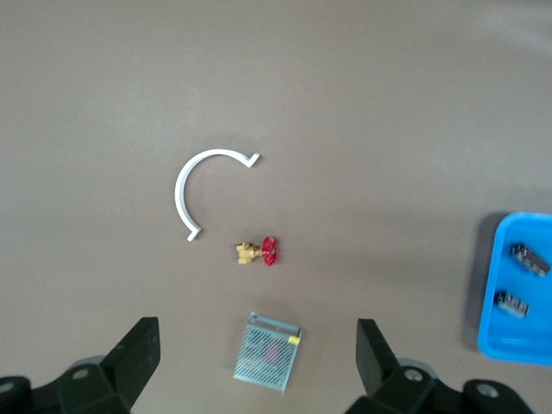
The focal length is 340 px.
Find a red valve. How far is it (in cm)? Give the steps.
Location: (271, 249)
Edge pixels: (270, 236), (270, 266)
Apparent size = 266 - 236 = 30 px
Actual size ≈ 5.1 cm
Depth = focal length · actual size / apparent size = 340 · 5.1 / 30 = 57.8 cm
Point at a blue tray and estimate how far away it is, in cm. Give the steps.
Location: (511, 338)
Edge pixels: (514, 213), (514, 360)
Apparent size = 360 - 213 = 147 px
Actual size ≈ 26.3 cm
Depth = focal length · actual size / apparent size = 340 · 26.3 / 147 = 60.8 cm
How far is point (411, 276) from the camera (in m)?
0.610
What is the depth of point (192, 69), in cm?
59.3
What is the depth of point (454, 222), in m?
0.594
